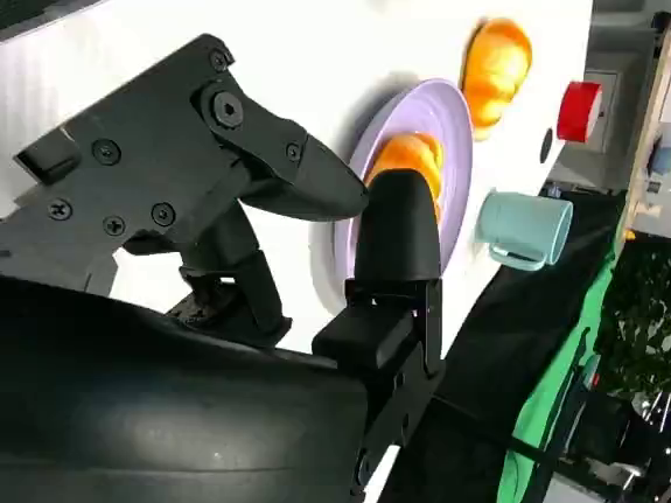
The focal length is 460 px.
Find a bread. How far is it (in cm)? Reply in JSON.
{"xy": [495, 65], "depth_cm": 39.6}
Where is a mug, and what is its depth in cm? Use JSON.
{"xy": [522, 229], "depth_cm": 53.7}
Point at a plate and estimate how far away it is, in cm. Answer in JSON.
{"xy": [449, 116], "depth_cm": 37.9}
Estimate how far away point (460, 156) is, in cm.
41.7
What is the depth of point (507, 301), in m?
1.024
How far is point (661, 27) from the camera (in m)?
1.778
